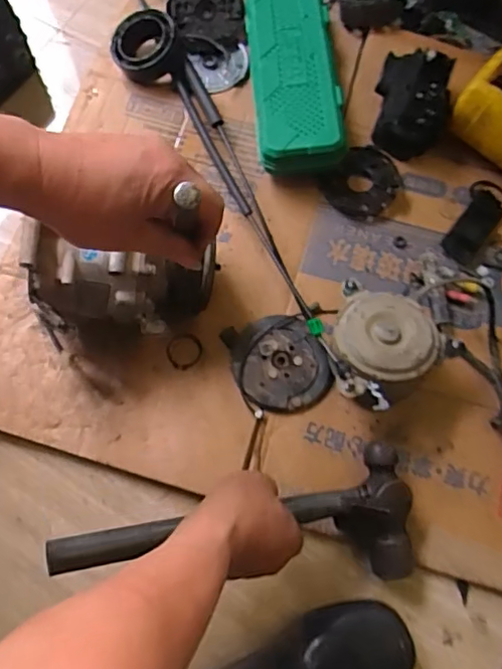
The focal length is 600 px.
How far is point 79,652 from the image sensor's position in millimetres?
287

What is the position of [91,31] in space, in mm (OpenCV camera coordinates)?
(-222, -421, 799)

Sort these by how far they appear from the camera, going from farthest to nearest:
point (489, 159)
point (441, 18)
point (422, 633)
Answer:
point (441, 18) > point (489, 159) > point (422, 633)

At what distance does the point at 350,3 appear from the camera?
803 millimetres

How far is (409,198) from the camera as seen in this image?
2.375 feet

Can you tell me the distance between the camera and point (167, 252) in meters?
0.380

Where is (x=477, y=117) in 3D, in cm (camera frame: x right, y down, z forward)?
(26.2, -25.3, 69.6)

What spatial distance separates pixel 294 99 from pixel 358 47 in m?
0.181

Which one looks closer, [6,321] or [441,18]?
[6,321]

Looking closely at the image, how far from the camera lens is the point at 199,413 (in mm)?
631

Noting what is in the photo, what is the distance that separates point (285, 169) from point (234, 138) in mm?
98

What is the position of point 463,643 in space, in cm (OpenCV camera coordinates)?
(19.9, 29.0, 59.8)

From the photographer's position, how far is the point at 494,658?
596 millimetres

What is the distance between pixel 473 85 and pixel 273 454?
1.543ft

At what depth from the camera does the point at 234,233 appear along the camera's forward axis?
70.7 cm

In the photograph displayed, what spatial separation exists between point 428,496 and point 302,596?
0.521ft

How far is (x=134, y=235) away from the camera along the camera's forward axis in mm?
358

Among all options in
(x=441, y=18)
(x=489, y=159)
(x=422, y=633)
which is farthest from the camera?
(x=441, y=18)

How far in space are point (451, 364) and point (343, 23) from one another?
494 mm

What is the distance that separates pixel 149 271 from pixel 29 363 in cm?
19.1

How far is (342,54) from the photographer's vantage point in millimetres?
808

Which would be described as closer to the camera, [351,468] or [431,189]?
[351,468]

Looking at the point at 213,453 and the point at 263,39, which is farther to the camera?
the point at 263,39
